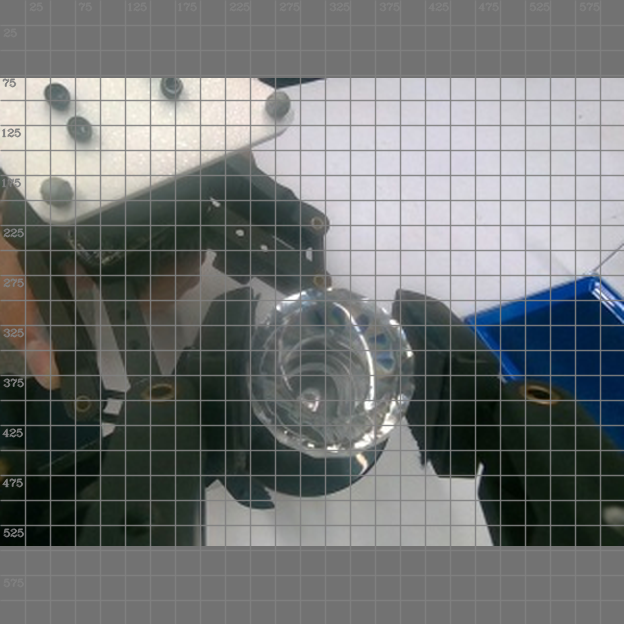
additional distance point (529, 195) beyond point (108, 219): 191 mm.
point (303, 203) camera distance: 158 mm.
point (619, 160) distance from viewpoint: 333 mm.
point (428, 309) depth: 96 mm.
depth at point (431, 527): 184 mm.
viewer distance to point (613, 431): 194 mm.
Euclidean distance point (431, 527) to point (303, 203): 146 mm.
